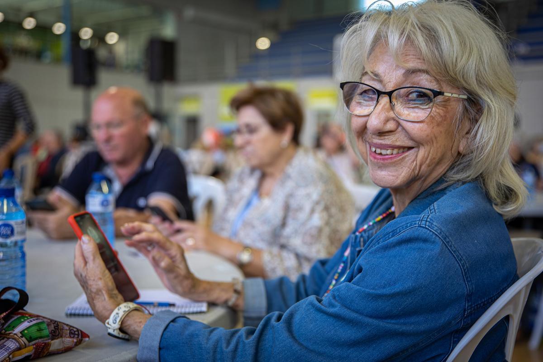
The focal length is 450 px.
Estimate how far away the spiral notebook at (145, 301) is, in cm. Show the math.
Edge pixels: (68, 305), (207, 304)
True size parallel to the image plane ≈ 35.8 cm
Apparent size = √((207 - 68)² + (305 - 304)²) = 139 px
Distance = focal length · true size / apparent size = 450 · 35.8 / 139 = 115.9 cm
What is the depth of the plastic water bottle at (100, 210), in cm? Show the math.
Edge pixels: (96, 172), (113, 247)
True size parallel to the image plane ≈ 30.0 cm
Apparent size = √((113 - 96)² + (247 - 172)²) = 77 px
Distance = focal length · true size / apparent size = 450 · 30.0 / 77 = 175.3 cm
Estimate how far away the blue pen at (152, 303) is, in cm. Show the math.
Edge pixels: (135, 302), (175, 304)
True size parallel to the image plane ≈ 10.4 cm
Apparent size = √((175 - 135)² + (304 - 302)²) = 40 px
Distance = focal length · true size / apparent size = 450 · 10.4 / 40 = 117.0 cm
